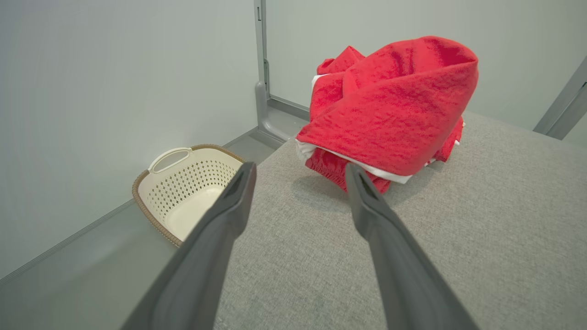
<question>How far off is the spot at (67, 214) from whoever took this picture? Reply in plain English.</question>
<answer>The camera is separated from the spot at (67, 214) by 43.6 cm.</answer>
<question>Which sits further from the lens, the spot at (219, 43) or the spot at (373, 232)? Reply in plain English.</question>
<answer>Of the spot at (373, 232) and the spot at (219, 43), the one sitting further away is the spot at (219, 43).</answer>
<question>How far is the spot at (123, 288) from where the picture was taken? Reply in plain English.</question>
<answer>Seen from the camera, the spot at (123, 288) lies at a depth of 45.2 cm.</answer>
